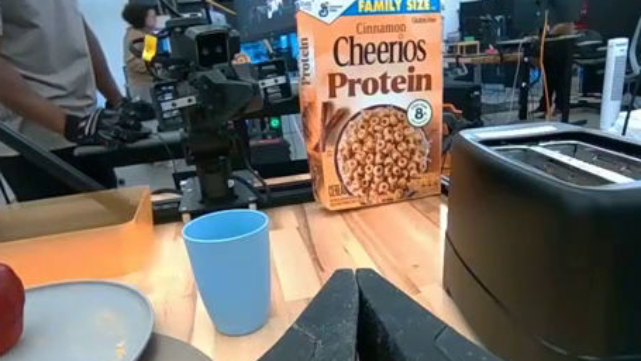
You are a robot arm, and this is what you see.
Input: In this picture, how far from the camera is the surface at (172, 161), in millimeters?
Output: 1187 millimeters
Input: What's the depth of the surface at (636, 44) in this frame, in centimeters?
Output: 447.8 centimeters
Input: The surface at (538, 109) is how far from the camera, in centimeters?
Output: 486.5 centimeters
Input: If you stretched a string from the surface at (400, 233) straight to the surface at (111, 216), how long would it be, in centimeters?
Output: 44.8 centimeters
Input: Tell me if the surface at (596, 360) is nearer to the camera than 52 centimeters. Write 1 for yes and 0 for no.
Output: 1
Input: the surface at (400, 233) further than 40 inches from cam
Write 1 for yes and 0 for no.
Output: 0
